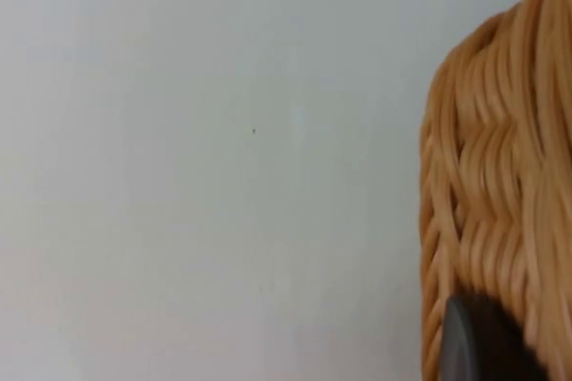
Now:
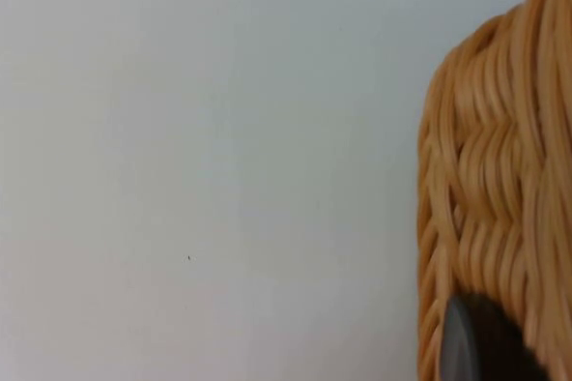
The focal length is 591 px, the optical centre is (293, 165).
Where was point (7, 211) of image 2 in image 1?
[46, 80]
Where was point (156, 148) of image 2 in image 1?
[204, 7]
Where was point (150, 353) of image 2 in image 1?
[212, 233]
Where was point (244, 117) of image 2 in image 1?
out of view
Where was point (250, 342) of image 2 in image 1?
[320, 223]
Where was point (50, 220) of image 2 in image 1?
[94, 91]
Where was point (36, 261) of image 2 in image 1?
[83, 135]
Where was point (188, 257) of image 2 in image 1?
[248, 132]
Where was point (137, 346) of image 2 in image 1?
[199, 226]
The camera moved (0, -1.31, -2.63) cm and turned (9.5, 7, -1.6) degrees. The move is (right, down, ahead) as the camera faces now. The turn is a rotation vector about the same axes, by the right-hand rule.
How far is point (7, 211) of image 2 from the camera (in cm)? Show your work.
Match in image 1: (46, 80)
Lens distortion: small
Without the rotation = (46, 80) rotated by (-9.5, -7, 1.6) degrees = (-39, 168)
Shift in x = -39 − 7 = -46 px
Pixels from centre = -39 − 293 = -332 px
Depth = (focal length × move right − pixels from centre × move ahead) / shift = (591 × 0 − (-332) × (-2.63)) / (-46) = (0 − 873.16) / (-46) = -873.16 / (-46) = 19.0 cm
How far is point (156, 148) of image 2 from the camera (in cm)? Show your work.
Match in image 1: (204, 7)
Lens distortion: small
Without the rotation = (204, 7) rotated by (-9.5, -7, 1.6) degrees = (135, 102)
Shift in y = 102 − 148 = -46 px
Pixels from centre = 102 − 165 = -63 px
Depth = (focal length × move down − pixels from centre × move ahead) / shift = (591 × (-1.31) − (-63) × (-2.63)) / (-46) = (-774.21 − 165.69) / (-46) = -939.9 / (-46) = 20.4 cm
